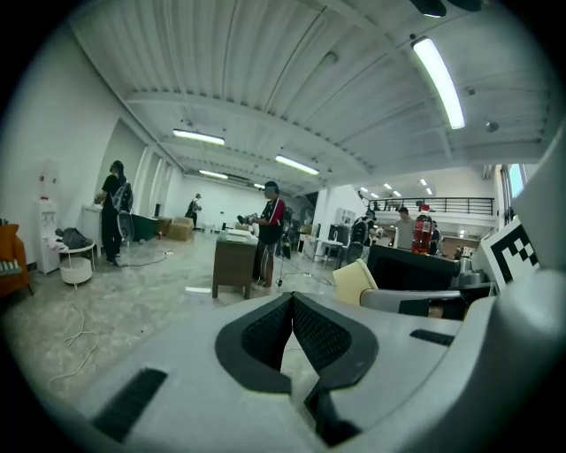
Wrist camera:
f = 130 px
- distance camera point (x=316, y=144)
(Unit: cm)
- Maybe 234.8 cm.
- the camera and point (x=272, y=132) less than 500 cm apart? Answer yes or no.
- yes
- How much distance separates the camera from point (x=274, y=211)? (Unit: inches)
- Maybe 72.4 in.
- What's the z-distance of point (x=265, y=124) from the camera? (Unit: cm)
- 191.8 cm from the camera.
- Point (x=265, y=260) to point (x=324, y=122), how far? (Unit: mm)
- The distance is about 2433 mm.
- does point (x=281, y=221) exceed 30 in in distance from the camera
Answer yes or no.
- yes
